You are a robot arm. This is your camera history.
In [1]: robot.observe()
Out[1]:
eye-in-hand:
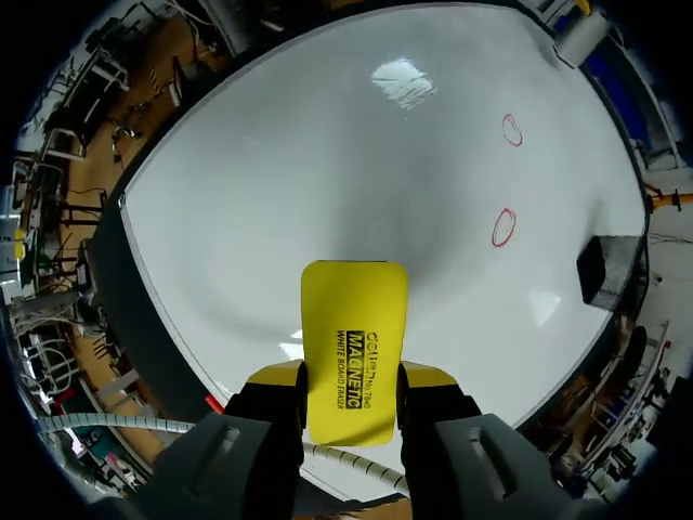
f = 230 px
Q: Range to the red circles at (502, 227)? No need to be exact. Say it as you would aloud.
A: eighteen centimetres
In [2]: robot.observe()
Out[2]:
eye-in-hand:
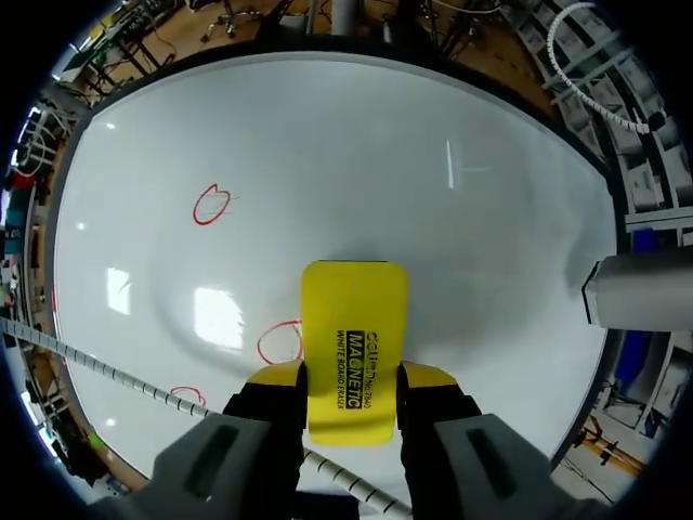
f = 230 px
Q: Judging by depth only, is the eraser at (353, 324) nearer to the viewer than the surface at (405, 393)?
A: no
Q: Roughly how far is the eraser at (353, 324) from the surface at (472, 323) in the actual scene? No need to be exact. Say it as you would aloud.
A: ten centimetres
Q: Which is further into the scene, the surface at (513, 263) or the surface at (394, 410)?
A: the surface at (513, 263)
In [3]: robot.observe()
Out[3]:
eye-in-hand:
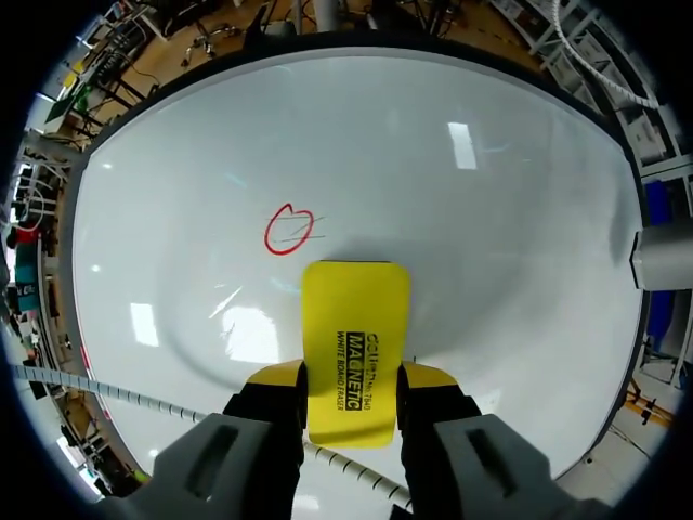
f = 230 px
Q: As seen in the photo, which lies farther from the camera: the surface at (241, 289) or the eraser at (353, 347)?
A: the surface at (241, 289)
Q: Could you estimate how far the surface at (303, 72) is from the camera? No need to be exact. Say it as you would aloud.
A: thirteen centimetres
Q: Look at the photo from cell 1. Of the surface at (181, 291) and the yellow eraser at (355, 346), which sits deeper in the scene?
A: the surface at (181, 291)
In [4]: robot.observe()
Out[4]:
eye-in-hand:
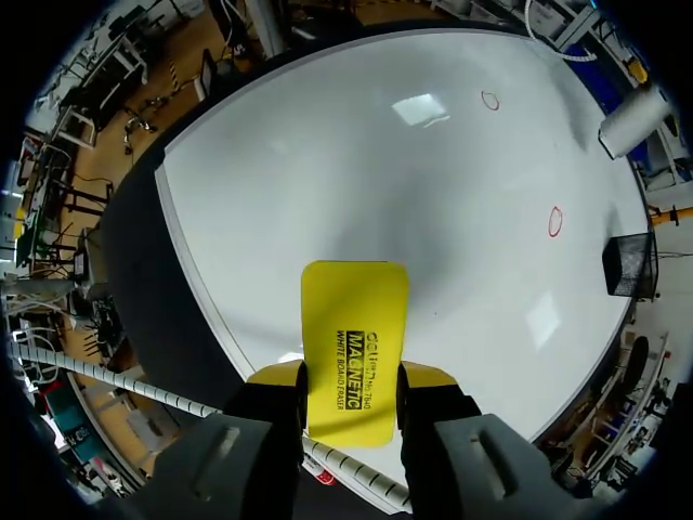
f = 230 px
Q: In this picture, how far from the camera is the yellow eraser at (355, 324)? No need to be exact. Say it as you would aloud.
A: nine centimetres
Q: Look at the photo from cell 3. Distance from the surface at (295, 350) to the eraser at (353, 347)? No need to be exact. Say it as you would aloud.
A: five centimetres
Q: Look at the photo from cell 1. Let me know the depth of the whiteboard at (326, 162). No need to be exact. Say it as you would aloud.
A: eighteen centimetres
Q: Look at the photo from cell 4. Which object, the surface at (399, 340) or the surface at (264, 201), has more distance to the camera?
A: the surface at (264, 201)
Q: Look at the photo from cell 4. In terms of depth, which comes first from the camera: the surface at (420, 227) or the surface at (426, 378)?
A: the surface at (426, 378)
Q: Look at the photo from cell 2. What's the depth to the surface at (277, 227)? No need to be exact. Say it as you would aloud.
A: fourteen centimetres
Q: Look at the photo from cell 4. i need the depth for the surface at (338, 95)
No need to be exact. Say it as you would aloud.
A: eighteen centimetres
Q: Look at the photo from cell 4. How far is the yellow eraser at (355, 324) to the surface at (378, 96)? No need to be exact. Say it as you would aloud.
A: twenty-one centimetres
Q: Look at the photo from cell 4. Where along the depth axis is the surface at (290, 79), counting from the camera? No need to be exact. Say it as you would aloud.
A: eighteen centimetres
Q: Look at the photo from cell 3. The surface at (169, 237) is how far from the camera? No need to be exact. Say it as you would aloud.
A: thirteen centimetres
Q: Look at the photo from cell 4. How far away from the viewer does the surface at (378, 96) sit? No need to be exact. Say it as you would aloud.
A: eighteen centimetres
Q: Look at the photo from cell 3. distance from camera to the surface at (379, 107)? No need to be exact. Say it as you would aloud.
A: twelve centimetres
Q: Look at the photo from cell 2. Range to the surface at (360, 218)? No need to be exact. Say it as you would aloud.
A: fourteen centimetres
